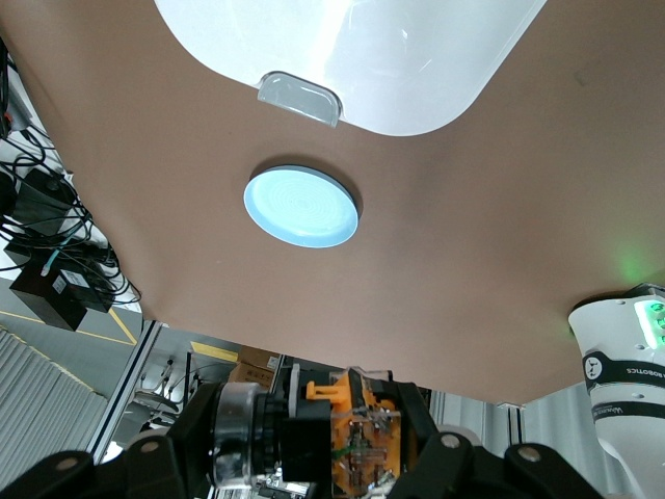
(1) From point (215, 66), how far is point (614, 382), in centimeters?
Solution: My estimate is 69.0 cm.
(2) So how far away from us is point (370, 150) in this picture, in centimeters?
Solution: Close to 53.1 cm.
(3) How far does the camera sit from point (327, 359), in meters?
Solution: 1.218 m, roughly.
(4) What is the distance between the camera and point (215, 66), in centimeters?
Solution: About 29.9 cm from the camera.
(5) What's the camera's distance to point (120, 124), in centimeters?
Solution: The depth is 57.8 cm.
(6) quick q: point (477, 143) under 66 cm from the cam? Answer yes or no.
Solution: yes
